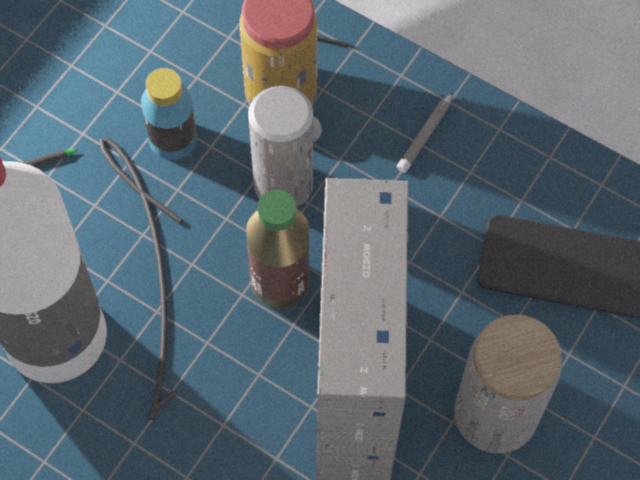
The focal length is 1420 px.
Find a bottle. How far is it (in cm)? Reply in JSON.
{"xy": [278, 250], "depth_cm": 113.5}
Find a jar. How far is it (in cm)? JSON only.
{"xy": [279, 46], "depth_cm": 120.1}
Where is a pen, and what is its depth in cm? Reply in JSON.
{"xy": [424, 134], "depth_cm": 129.8}
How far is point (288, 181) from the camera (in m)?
1.221
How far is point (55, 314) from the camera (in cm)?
108.5
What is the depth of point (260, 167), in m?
1.212
